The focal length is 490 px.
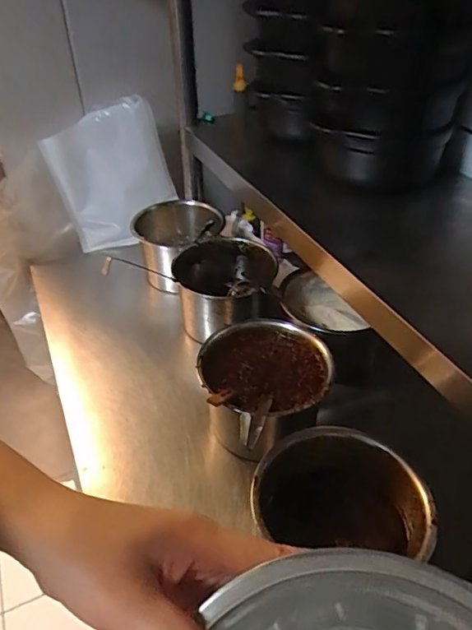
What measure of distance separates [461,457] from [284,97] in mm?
573

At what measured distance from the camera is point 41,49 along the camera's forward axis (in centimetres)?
81.1

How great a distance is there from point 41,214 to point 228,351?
555 mm

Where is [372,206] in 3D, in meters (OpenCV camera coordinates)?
(0.170, -0.135, 0.611)

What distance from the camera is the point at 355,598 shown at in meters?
0.24

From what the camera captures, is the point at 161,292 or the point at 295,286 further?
the point at 161,292

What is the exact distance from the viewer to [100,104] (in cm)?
85.0

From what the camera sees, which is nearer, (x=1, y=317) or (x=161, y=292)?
(x=161, y=292)

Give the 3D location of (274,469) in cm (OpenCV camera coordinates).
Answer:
(3.7, 14.8, 47.1)

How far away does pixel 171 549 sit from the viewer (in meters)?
0.22

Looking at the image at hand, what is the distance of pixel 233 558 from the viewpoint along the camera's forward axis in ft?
0.73

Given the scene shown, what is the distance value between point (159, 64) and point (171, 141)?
13.0cm

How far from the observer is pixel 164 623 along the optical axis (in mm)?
200

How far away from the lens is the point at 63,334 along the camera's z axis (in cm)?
76.0

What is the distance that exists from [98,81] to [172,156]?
0.17 metres

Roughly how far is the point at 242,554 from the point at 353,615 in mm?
69

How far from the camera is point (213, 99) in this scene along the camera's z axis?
962mm

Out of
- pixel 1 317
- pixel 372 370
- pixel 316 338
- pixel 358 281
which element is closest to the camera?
pixel 358 281

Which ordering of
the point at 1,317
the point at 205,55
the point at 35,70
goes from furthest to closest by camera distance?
the point at 1,317
the point at 205,55
the point at 35,70

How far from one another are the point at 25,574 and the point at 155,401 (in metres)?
0.81

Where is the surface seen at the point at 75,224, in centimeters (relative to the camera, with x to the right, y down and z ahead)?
(-31.1, -17.6, 94.7)

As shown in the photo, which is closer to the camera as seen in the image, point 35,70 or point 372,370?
point 372,370

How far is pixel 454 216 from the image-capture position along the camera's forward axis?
0.59 m
